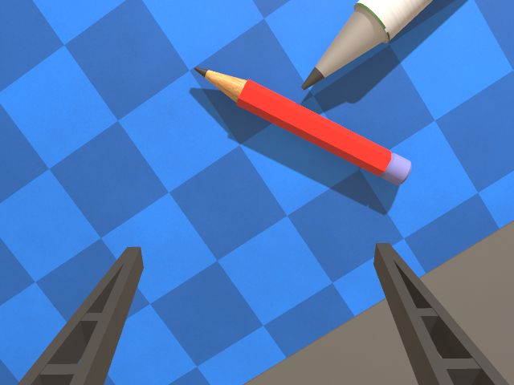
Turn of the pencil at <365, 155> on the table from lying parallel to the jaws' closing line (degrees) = 27 degrees
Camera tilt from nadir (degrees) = 10 degrees
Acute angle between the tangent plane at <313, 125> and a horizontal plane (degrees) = 1 degree
